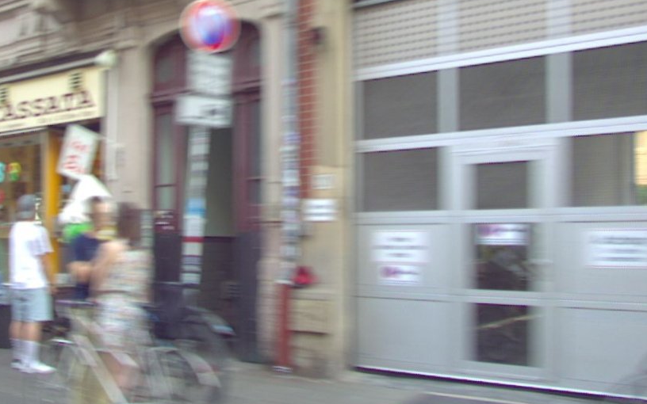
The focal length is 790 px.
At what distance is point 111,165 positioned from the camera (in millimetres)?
9127

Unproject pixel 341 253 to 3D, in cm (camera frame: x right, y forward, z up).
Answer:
(15, 763, -48)

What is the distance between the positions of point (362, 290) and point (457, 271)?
0.97 metres

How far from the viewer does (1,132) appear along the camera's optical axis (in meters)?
10.3

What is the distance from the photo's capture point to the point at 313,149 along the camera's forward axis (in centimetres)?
773

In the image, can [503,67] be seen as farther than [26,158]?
No

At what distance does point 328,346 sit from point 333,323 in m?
0.21

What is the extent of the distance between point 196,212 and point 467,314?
4.09 metres

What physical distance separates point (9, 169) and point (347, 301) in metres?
5.23

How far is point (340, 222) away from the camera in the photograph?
7.63 m

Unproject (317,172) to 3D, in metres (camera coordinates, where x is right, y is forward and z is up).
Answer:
(-0.08, 7.71, 0.27)

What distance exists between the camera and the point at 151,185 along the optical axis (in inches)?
360

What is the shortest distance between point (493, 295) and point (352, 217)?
1.52m

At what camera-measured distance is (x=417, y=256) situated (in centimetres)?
742

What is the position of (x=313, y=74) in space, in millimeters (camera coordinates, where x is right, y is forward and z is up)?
(-114, 7781, 1207)

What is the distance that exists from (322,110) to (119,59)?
289 cm

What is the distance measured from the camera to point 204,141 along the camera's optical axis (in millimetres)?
10152

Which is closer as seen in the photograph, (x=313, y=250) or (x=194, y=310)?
(x=194, y=310)

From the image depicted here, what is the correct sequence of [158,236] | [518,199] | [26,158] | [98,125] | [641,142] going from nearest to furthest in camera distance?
1. [641,142]
2. [518,199]
3. [158,236]
4. [98,125]
5. [26,158]

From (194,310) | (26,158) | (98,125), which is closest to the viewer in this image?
(194,310)

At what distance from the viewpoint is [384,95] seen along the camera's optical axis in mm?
7673

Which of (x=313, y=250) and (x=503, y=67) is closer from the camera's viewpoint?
(x=503, y=67)

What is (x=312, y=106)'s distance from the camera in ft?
25.6
